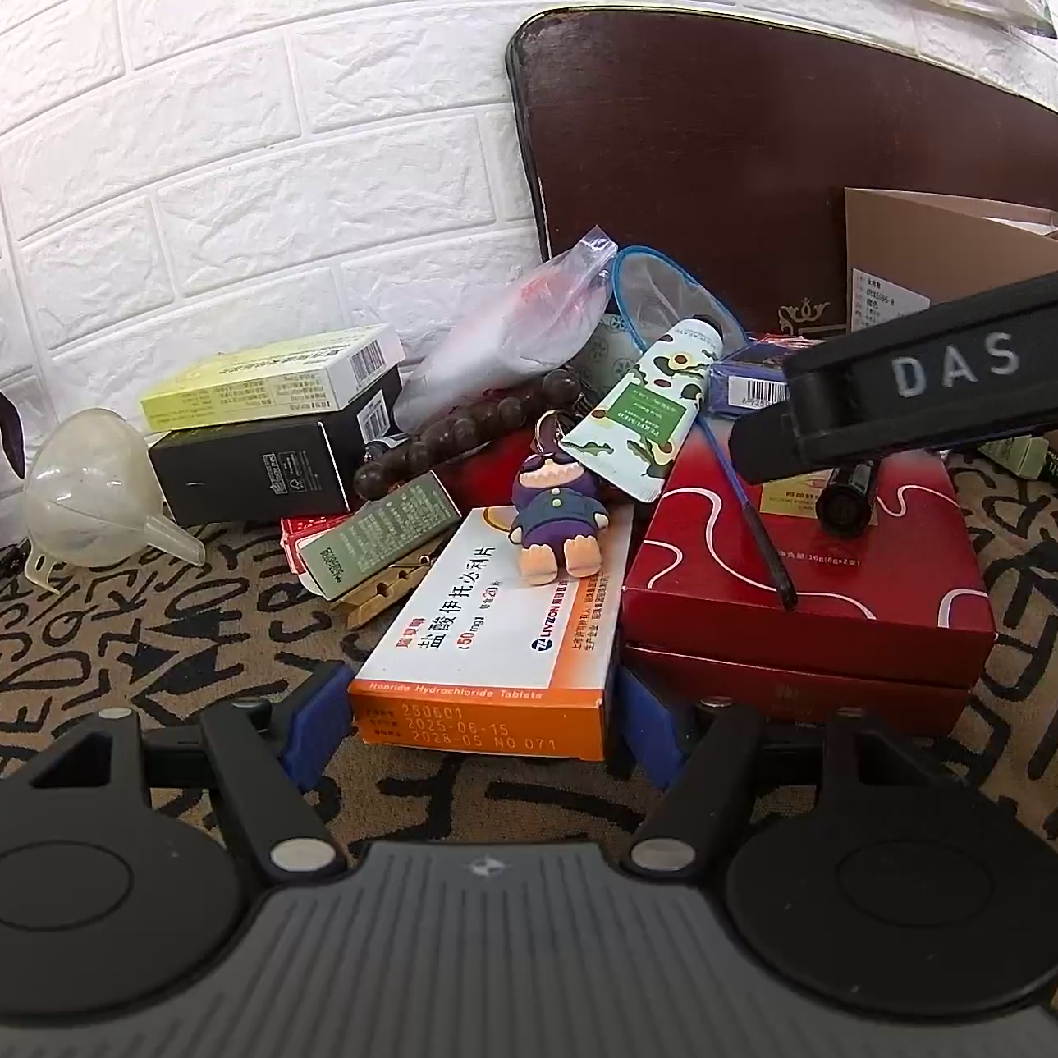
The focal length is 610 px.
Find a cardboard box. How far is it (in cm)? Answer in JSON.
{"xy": [492, 665], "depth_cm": 14.2}
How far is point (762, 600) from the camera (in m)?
0.137
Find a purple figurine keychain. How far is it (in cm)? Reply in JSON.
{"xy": [560, 513], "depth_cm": 17.4}
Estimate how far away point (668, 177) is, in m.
0.315
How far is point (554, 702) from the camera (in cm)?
12.7
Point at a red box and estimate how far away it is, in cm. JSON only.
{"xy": [888, 631], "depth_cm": 12.1}
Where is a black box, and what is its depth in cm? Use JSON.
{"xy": [272, 469], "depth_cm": 25.1}
